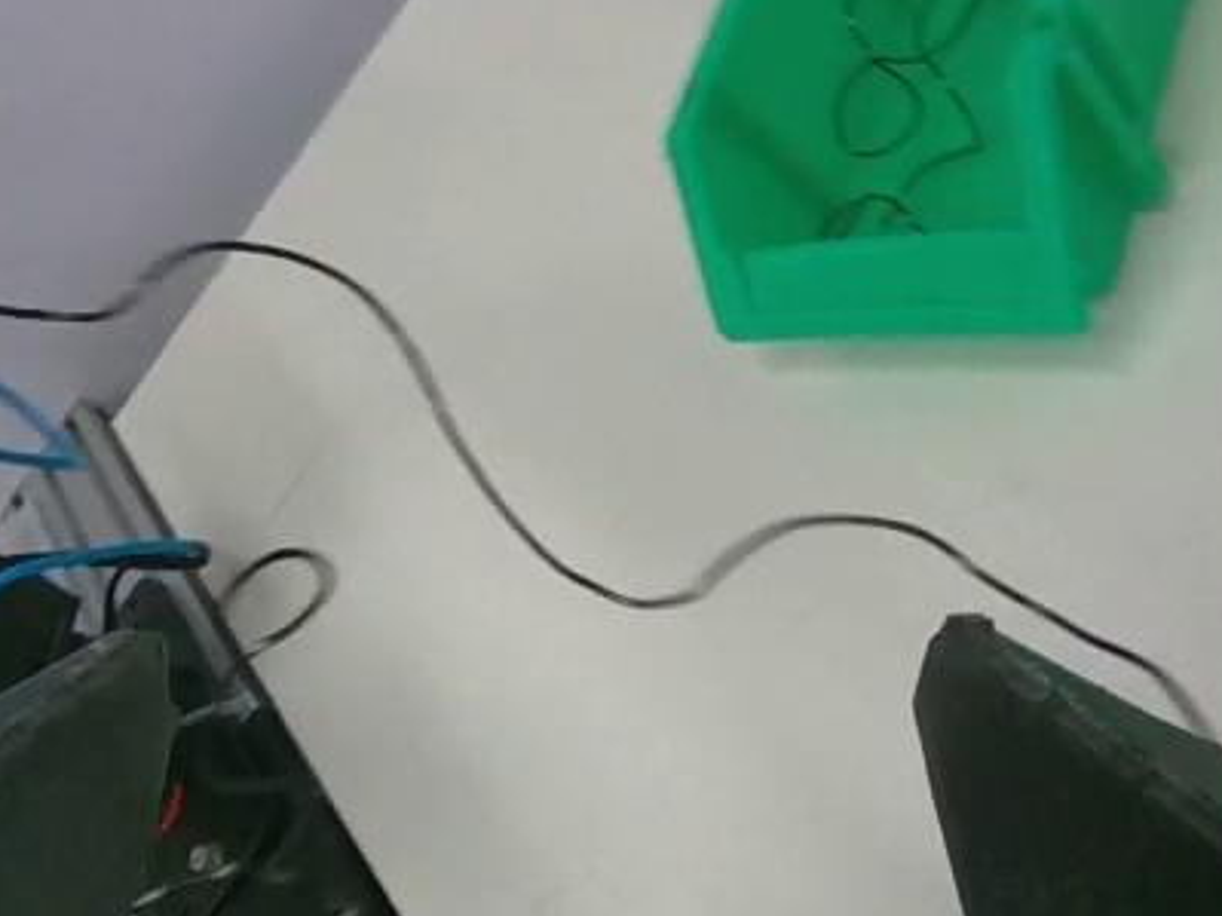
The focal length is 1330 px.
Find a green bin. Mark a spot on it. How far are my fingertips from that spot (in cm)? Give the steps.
Where the fingertips would meet: at (545, 652), depth ≈ 14.9 cm
Green bin: at (920, 173), depth ≈ 42.0 cm
Ahead = object depth - fingertip depth = 42.0 - 14.9 = 27.1 cm
Right of the fingertips ≈ 11.7 cm
Down from the fingertips ≈ -12.0 cm
Total distance = sqrt(ahead^2 + right^2 + down^2) = sqrt(27.1^2 + 11.7^2 + (-12.0)^2) = 31.9 cm
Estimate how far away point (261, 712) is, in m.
0.551
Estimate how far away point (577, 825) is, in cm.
41.3
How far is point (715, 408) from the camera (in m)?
0.450
